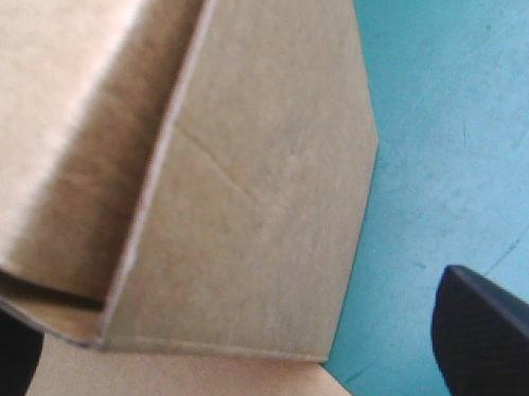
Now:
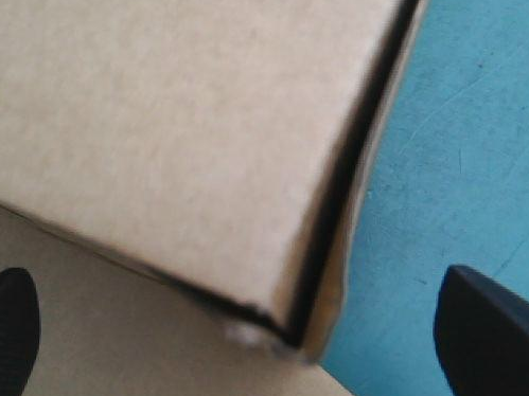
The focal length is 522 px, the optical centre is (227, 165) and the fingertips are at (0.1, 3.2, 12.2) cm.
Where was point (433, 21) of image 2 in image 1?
out of view
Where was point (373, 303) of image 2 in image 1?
[367, 289]
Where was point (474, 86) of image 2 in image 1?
[481, 49]
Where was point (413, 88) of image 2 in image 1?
[415, 55]
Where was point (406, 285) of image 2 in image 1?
[403, 270]
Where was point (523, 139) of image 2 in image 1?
out of view
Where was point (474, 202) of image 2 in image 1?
[480, 177]
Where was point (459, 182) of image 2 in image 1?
[463, 155]
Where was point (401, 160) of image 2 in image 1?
[400, 134]
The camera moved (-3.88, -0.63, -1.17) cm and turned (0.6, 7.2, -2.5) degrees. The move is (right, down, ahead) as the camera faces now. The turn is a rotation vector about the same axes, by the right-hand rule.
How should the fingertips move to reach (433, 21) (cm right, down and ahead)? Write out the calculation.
In image 1: out of view, so can't triangulate
Estimated depth ≈ 29.6 cm
Right of the camera ≈ 11.5 cm
Down from the camera ≈ -8.1 cm
Offset = (right, down, depth) - fingertips = (11.5, -8.1, 29.6) - (0.1, 3.2, 12.2) = (11.4, -11.3, 17.4) cm
Would closing now pinch that exact spot? no
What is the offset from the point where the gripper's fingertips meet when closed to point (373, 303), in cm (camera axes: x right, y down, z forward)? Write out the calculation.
In image 1: (367, 289)
Lens distortion: small
With the camera's turn undone = (367, 289) rotated by (-0.6, -7.2, 2.5) degrees = (293, 296)
Shift in x = 293 - 373 = -80 px
Pixels from centre = 293 - 227 = 66 px
Depth = (focal length · move right - pixels from centre · move ahead) / shift = (522 · (-3.88) - 66 · (-1.17)) / (-80) = (-2025.36 - (-77.22)) / (-80) = -1948.14 / (-80) = 24.4 cm
Right of the camera = (x - centre x) · depth / focal length = (373 - 227) · 24.4 / 522 = 6.8 cm
Down from the camera = (y - centre y) · depth / focal length = (303 - 165) · 24.4 / 522 = 6.5 cm
Offset = (right, down, depth) - fingertips = (6.8, 6.5, 24.4) - (0.1, 3.2, 12.2) = (6.7, 3.3, 12.2) cm
Would closing now pinch that exact spot? no
